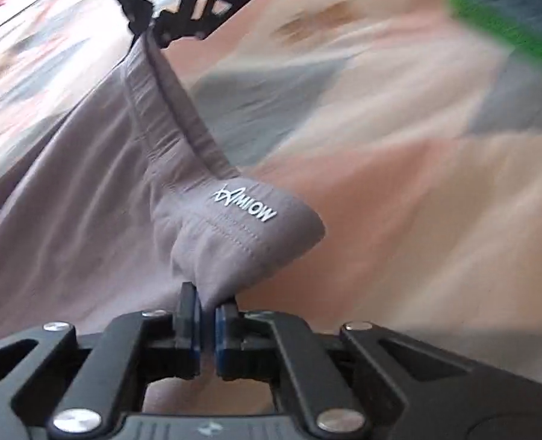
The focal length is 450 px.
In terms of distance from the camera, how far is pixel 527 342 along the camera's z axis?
0.179 metres

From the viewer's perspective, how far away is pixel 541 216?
8.36 inches

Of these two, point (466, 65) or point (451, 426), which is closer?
point (451, 426)

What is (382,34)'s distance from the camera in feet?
1.170

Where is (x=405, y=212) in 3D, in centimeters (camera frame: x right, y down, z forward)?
(7.5, -0.3, 24.4)

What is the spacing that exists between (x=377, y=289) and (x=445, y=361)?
0.140m

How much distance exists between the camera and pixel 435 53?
1.053 ft

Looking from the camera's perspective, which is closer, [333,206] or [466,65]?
[333,206]

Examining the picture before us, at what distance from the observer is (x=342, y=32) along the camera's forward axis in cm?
37.2

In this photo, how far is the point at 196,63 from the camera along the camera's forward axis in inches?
15.54

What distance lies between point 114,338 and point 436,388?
6.4 centimetres

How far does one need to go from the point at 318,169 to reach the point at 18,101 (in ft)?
1.735

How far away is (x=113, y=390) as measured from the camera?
0.225 feet

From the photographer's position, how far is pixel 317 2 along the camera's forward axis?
39.7cm

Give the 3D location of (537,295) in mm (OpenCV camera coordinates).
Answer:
(131, 39, 191)

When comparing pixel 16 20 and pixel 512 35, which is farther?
pixel 16 20

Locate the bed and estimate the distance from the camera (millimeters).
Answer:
[399,138], 279 millimeters

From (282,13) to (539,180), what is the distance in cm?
28.6

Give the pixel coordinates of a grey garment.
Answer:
(98,138)
